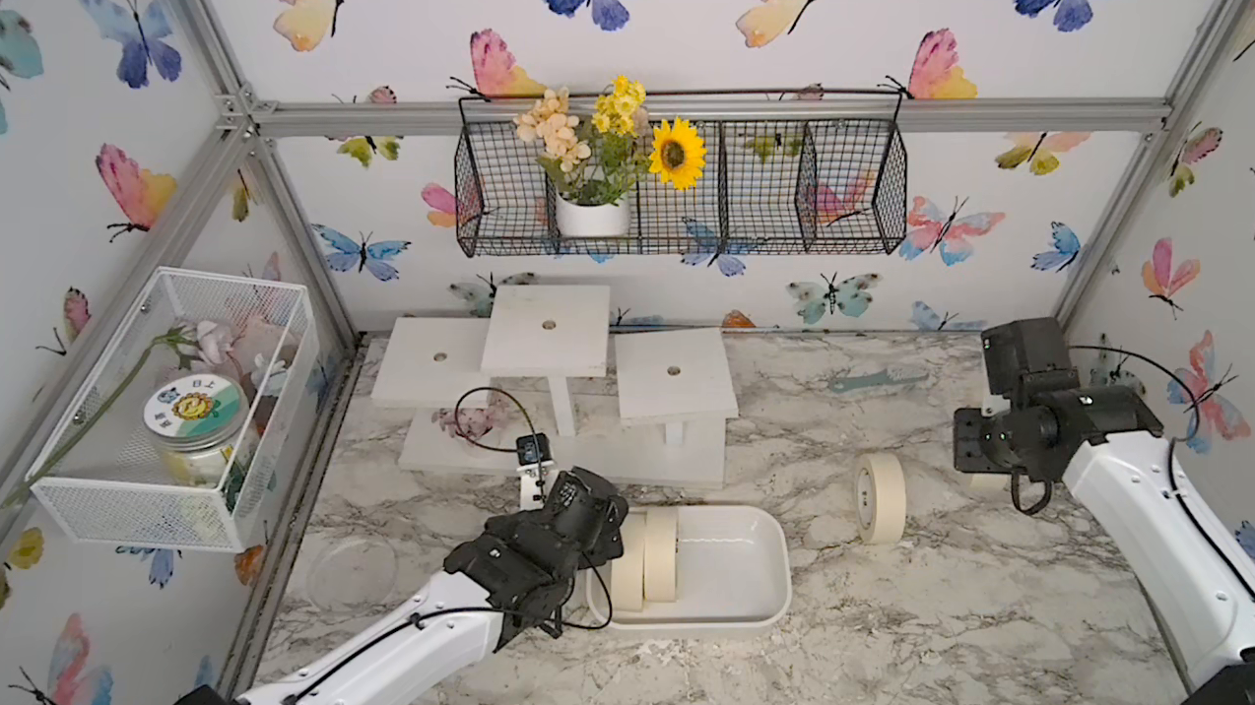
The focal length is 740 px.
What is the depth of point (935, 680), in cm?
87.7
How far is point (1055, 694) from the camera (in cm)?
86.9
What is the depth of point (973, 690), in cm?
87.3
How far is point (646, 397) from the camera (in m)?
0.939
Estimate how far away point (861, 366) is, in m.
1.195
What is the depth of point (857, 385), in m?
1.179
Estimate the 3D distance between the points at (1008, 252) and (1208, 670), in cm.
83.0
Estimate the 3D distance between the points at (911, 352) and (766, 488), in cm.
37.4
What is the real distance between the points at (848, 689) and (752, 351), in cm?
55.9
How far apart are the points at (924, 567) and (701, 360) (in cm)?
39.9
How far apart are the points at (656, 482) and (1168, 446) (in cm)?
64.3
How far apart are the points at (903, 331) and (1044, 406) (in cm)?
70.6
